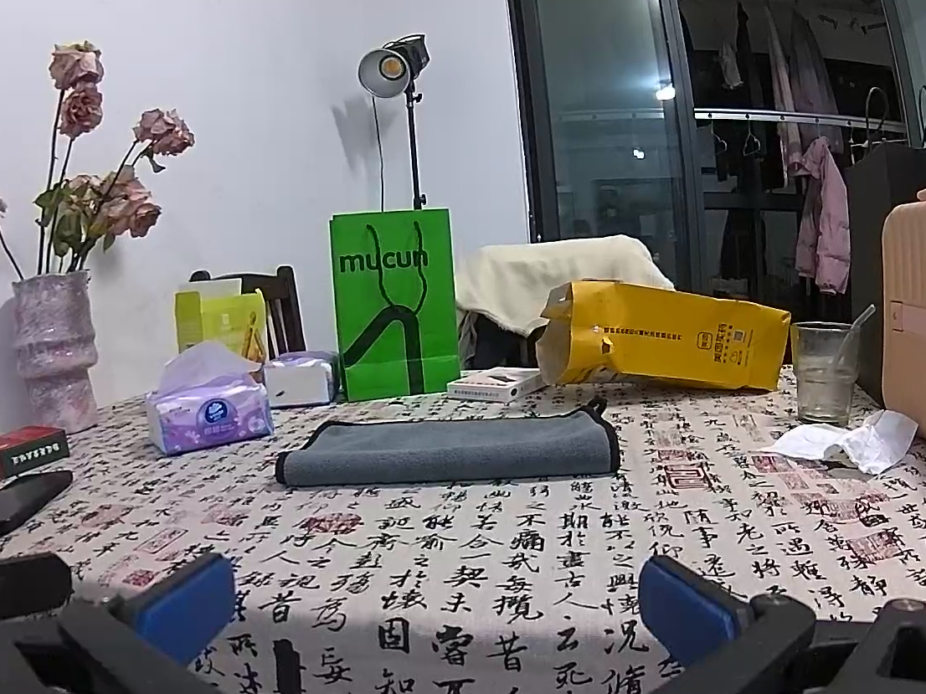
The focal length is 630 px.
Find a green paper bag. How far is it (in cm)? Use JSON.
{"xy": [393, 268], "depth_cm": 88.3}
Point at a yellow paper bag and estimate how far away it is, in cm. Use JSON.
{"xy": [695, 340], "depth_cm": 74.8}
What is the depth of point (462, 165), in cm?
222.0
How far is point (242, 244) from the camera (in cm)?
149.8
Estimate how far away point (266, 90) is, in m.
1.564
